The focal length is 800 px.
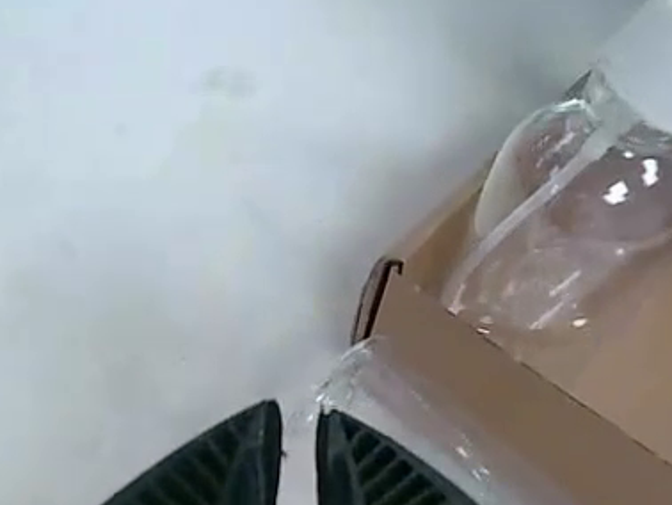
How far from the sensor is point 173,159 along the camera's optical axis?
28.4 centimetres

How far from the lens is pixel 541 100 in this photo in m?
0.347

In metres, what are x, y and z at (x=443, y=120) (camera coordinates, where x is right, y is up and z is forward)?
(0.043, 0.053, 0.328)

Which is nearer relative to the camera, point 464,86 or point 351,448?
point 351,448

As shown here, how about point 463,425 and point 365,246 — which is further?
point 365,246

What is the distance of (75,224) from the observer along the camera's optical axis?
25.6 centimetres

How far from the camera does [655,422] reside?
0.805 ft

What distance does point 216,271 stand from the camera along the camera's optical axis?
0.835ft

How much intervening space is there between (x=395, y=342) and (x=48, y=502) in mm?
97

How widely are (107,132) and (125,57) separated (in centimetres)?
4.3

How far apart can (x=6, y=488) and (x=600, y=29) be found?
0.327 metres

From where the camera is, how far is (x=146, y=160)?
28.1cm

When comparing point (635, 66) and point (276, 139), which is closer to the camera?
point (635, 66)

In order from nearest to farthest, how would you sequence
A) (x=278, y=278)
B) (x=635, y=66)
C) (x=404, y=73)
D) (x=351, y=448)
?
(x=351, y=448)
(x=635, y=66)
(x=278, y=278)
(x=404, y=73)

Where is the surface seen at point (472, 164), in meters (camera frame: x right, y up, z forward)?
(0.052, 0.034, 0.313)

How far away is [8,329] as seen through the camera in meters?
0.226

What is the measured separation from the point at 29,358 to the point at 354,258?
0.107 m

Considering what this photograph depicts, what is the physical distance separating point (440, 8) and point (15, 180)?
0.692 feet

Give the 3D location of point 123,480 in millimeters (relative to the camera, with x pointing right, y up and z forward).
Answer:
(-55, -59, 202)

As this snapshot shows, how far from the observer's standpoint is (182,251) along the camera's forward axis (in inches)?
10.12

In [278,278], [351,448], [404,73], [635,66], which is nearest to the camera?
[351,448]

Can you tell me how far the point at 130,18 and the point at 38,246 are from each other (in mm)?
125

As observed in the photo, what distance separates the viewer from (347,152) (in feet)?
0.999
